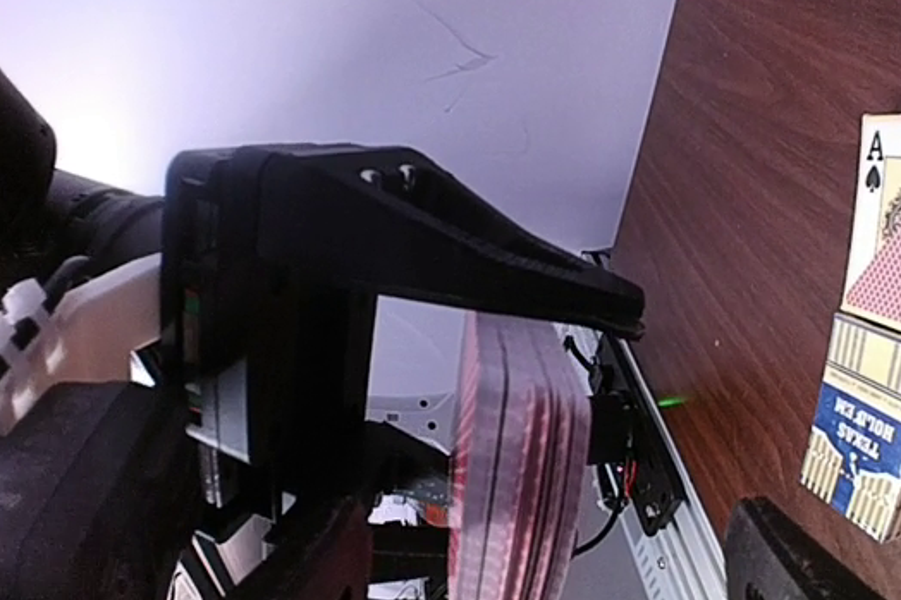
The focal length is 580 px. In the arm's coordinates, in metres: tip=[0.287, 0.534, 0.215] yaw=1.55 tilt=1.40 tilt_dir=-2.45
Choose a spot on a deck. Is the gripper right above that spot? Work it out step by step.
Deck: pixel (516, 477)
Going straight down, the gripper lands at: (547, 537)
Gap right in the image ~ 0.011 m, ignoring height (the point only appears left of the landing spot because of the viewpoint)
Gap up in the image ~ 0.010 m
Image right, in the arm's axes = (cos(yaw), sin(yaw)) = (cos(1.55), sin(1.55)) = (0.021, 1.000)
Image up, in the arm's axes = (-sin(yaw), cos(yaw)) = (-1.000, 0.021)
Move = gap right * image right + gap up * image up = 0.011 * (0.021, 1.000) + 0.010 * (-1.000, 0.021) = (-0.010, 0.011) m
Target = tip + move = (0.287, 0.534) + (-0.010, 0.011) = (0.277, 0.545) m
Distance to move = sqrt((-0.010)**2 + 0.011**2) = 0.015 m
Lined up (within 0.02 m)? 0.015 < 0.02, so yes
